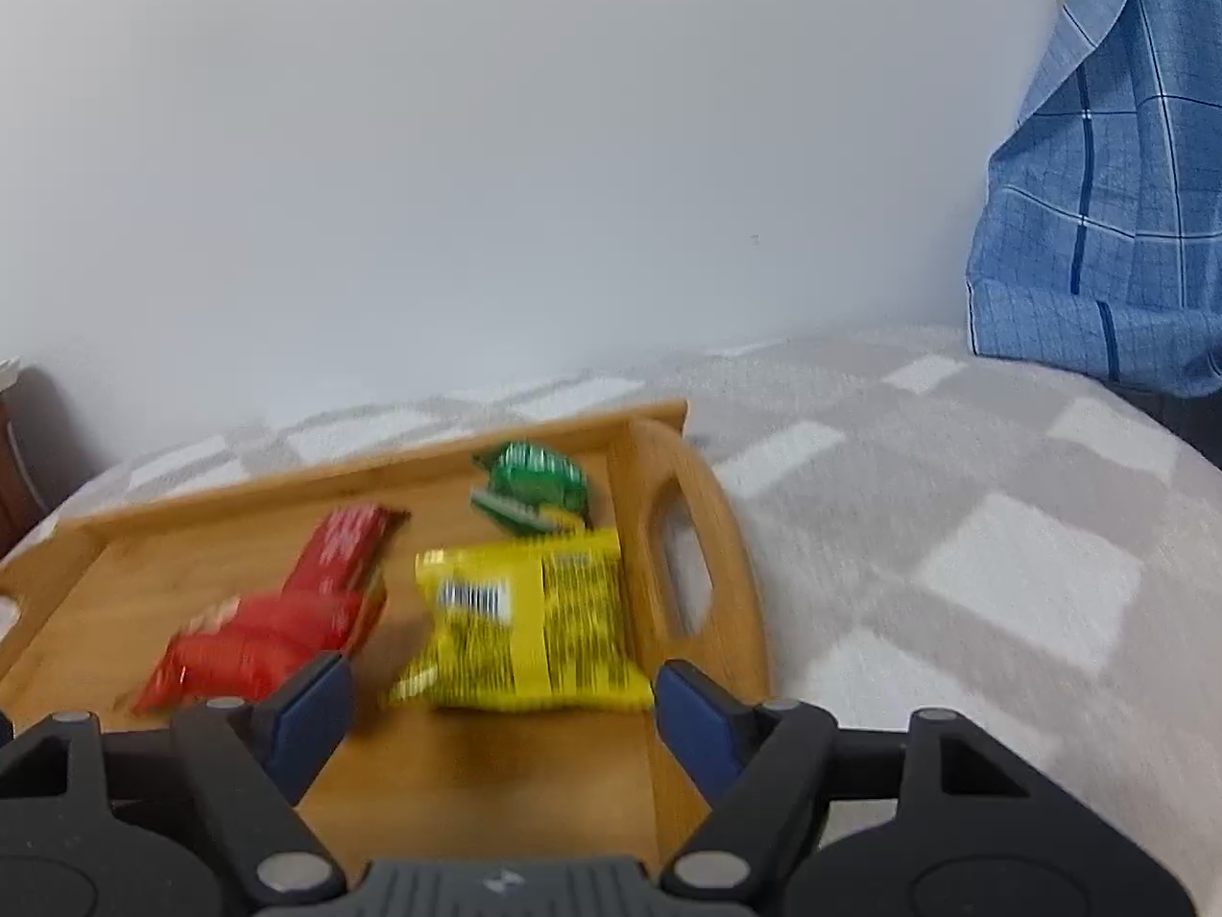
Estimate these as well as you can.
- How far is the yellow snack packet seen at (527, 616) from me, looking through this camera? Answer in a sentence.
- The range from the camera to the yellow snack packet seen at (527, 616) is 22.2 centimetres.
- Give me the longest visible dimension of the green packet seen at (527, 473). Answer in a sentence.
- The length of the green packet seen at (527, 473) is about 4.5 centimetres.
